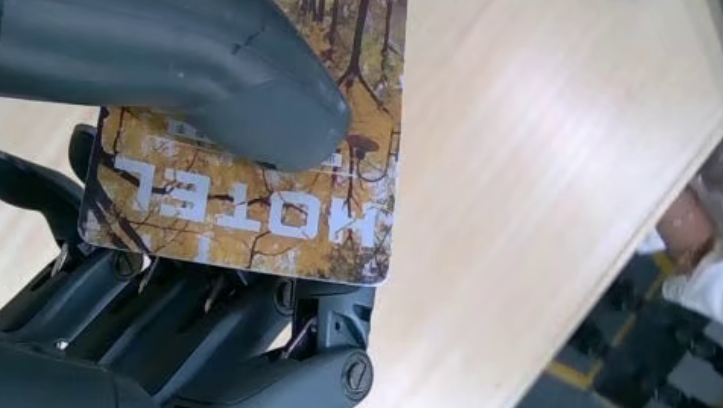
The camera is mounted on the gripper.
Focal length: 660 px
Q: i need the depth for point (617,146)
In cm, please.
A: 45.7 cm.
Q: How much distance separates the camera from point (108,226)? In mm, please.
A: 112 mm.
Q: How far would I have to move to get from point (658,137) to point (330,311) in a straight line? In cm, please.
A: 41.8 cm.
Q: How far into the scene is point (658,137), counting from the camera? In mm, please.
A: 483 mm.
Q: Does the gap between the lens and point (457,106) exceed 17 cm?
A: Yes.
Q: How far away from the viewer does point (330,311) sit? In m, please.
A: 0.133 m.
